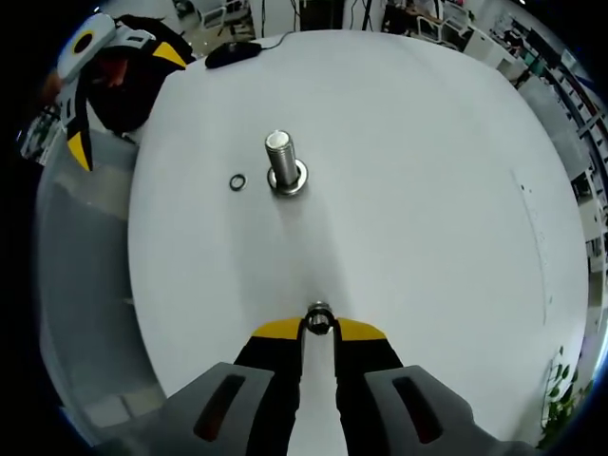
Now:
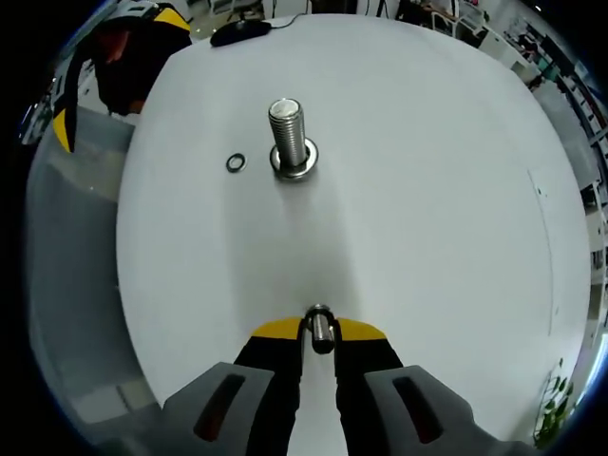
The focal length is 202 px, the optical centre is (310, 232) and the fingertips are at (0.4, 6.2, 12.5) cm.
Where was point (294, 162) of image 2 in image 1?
[288, 182]
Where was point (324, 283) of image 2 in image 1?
[319, 286]
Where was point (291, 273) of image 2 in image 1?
[290, 277]
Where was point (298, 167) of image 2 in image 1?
[292, 185]
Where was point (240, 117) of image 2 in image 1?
[238, 140]
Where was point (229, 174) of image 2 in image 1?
[231, 192]
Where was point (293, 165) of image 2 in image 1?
[287, 184]
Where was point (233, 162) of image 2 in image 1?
[235, 182]
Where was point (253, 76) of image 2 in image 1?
[247, 99]
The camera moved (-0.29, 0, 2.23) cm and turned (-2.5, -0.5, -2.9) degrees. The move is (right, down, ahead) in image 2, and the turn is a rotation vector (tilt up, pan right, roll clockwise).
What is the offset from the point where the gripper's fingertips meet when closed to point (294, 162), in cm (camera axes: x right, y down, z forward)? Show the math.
In image 1: (288, 182)
Lens distortion: small
Corrected for the turn = (288, 182) rotated by (2.5, 0.5, 2.9) degrees = (292, 172)
Shift in y = 172 - 162 = 10 px
Pixels from centre = 172 - 232 = -60 px
Depth = (focal length * move down - pixels from centre * move ahead) / shift = (202 * 0 - (-60) * 2.23) / 10 = (0 - (-133.8)) / 10 = 133.8 / 10 = 13.4 cm
Right of the camera ≈ -1.1 cm
Down from the camera ≈ -4.8 cm
From the fingertips = (right, down, depth) - fingertips = (-1.1, -4.8, 13.4) - (0.4, 6.2, 12.5) = (-1.5, -11.0, 0.9) cm
Between the fingers? no
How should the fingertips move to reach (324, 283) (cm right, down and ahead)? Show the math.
In image 1: (319, 286)
Lens distortion: small
Corrected for the turn = (319, 286) rotated by (2.5, 0.5, 2.9) degrees = (318, 277)
Shift in x = 318 - 324 = -6 px, too small to triangulate
Depth ≈ 13.9 cm
Right of the camera = (x - centre x) * depth / focal length = (324 - 310) * 13.9 / 202 = 1.0 cm
Down from the camera = (y - centre y) * depth / focal length = (283 - 232) * 13.9 / 202 = 3.5 cm
From the fingertips = (right, down, depth) - fingertips = (1.0, 3.5, 13.9) - (0.4, 6.2, 12.5) = (0.6, -2.7, 1.4) cm
Between the fingers? no
